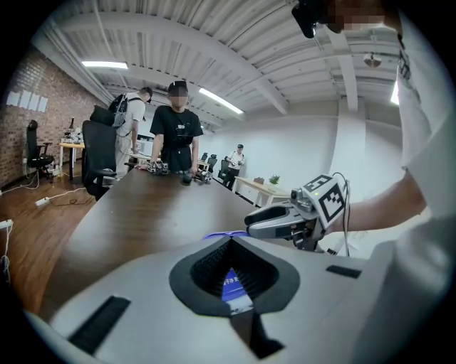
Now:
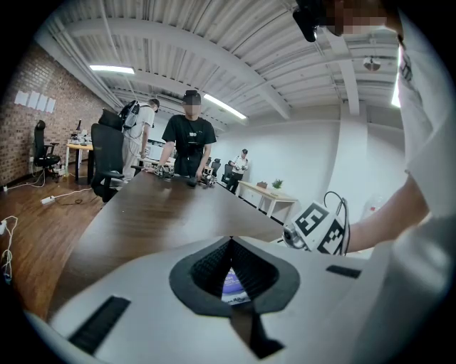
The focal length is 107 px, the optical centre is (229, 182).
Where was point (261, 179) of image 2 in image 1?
[257, 175]
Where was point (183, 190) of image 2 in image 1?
[178, 187]
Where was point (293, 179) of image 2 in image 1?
[291, 174]
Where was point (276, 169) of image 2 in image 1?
[273, 164]
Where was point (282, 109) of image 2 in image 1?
[279, 104]
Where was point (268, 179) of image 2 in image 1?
[265, 175]
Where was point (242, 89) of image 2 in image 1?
[239, 84]
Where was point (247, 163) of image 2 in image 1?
[243, 159]
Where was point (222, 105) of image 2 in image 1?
[218, 100]
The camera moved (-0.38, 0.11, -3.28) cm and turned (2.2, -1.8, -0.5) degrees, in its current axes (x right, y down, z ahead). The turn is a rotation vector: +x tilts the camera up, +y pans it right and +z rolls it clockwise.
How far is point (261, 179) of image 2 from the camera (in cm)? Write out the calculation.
Match in image 1: (257, 175)
Lens distortion: small
Without the rotation = (257, 175) rotated by (-2.2, 1.8, 0.5) degrees = (261, 179)
Shift in x = 261 - 261 = 0 px, too small to triangulate
Estimated depth ≈ 298.4 cm
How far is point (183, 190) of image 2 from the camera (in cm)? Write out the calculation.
Match in image 1: (178, 187)
Lens distortion: small
Without the rotation = (178, 187) rotated by (-2.2, 1.8, 0.5) degrees = (182, 191)
Shift in x = 182 - 183 = -1 px, too small to triangulate
Estimated depth ≈ 67.7 cm
